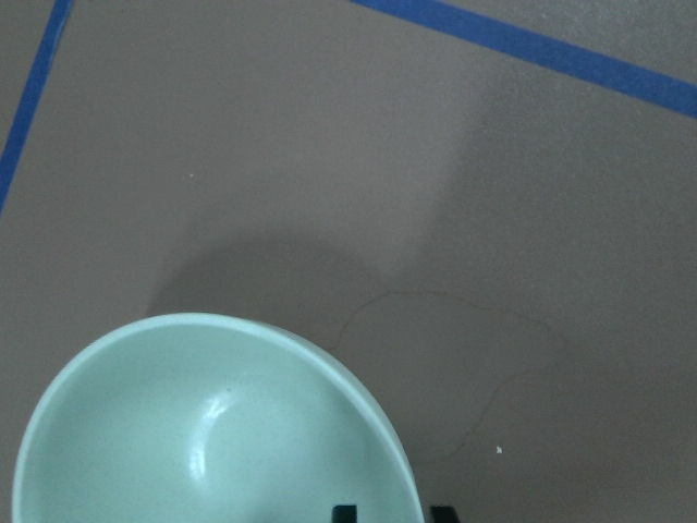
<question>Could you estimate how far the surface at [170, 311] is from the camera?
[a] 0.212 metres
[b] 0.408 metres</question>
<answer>[a] 0.212 metres</answer>
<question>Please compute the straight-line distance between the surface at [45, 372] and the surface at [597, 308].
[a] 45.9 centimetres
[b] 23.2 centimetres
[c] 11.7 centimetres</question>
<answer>[b] 23.2 centimetres</answer>
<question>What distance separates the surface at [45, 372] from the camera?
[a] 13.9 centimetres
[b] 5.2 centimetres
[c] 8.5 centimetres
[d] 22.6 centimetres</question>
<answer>[d] 22.6 centimetres</answer>
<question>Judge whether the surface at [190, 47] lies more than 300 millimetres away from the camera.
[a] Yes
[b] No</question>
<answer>[b] No</answer>
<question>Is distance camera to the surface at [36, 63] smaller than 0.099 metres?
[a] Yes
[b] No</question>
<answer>[b] No</answer>
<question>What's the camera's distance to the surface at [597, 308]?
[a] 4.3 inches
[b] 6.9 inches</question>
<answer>[b] 6.9 inches</answer>
